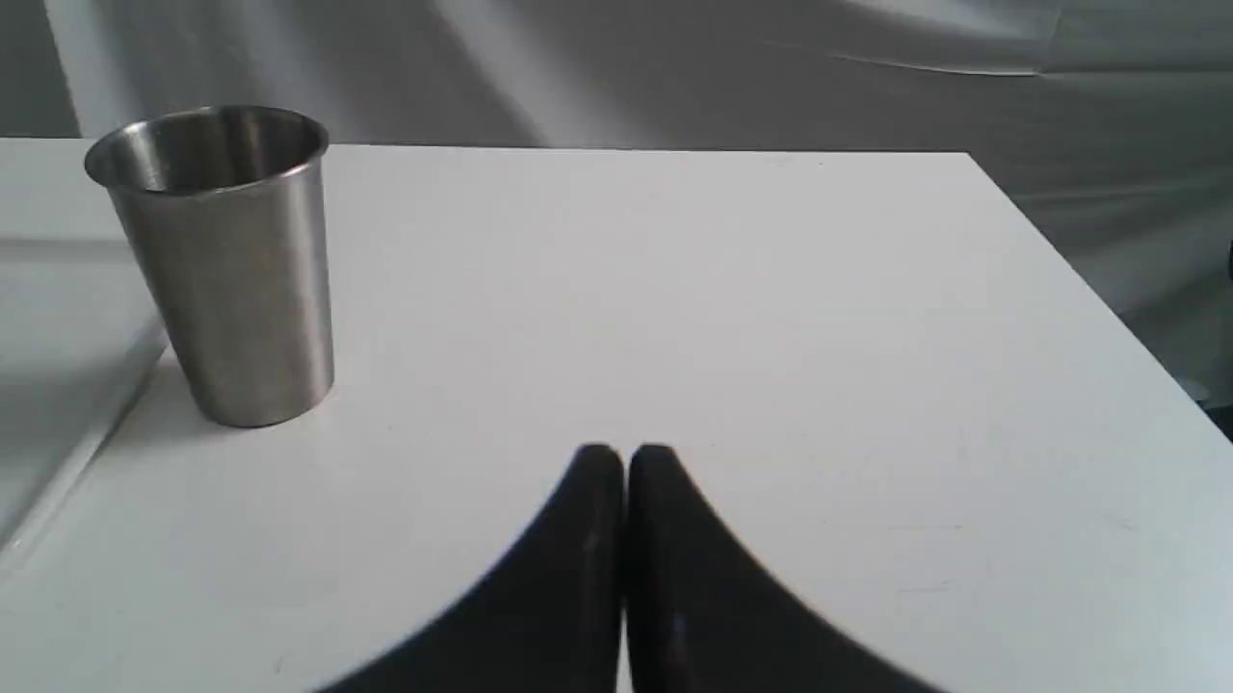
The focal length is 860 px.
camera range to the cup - 13 in
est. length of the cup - 6 in
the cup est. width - 3 in
